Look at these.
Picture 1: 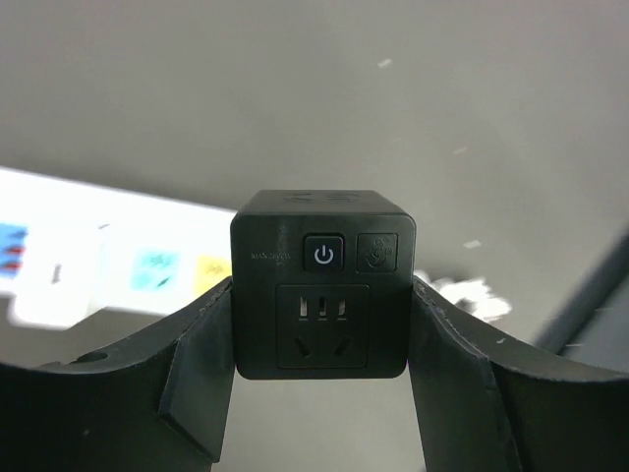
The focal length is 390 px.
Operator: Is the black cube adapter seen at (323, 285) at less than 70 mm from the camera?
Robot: no
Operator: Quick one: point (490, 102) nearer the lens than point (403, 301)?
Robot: no
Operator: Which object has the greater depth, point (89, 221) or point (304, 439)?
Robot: point (304, 439)
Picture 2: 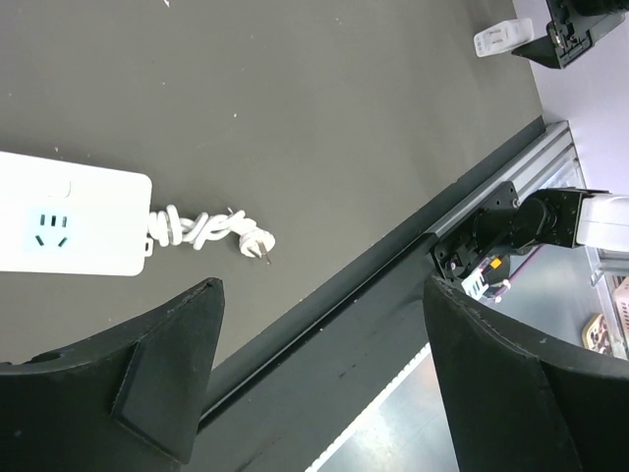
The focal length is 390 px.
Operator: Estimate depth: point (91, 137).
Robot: 300 mm
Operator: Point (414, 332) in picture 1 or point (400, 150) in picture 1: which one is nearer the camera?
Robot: point (414, 332) in picture 1
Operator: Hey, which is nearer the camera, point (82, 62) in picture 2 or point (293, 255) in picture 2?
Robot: point (82, 62) in picture 2
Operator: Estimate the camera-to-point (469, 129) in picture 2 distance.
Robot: 542 mm
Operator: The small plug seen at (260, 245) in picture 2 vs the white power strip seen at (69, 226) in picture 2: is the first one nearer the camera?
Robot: no
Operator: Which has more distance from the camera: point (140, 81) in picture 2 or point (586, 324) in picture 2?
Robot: point (586, 324) in picture 2
